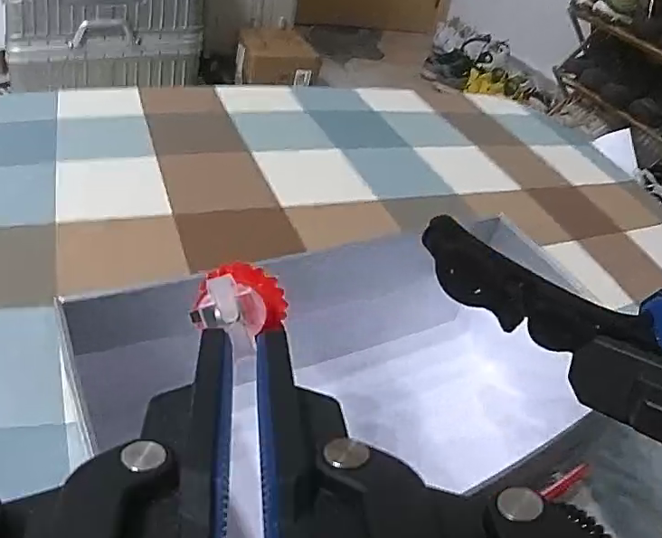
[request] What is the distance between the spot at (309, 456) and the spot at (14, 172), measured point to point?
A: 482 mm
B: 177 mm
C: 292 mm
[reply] C
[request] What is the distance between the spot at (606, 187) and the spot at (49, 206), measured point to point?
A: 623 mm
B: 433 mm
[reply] B
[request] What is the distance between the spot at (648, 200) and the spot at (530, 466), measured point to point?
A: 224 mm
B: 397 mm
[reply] B
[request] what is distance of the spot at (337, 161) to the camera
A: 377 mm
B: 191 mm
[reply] A
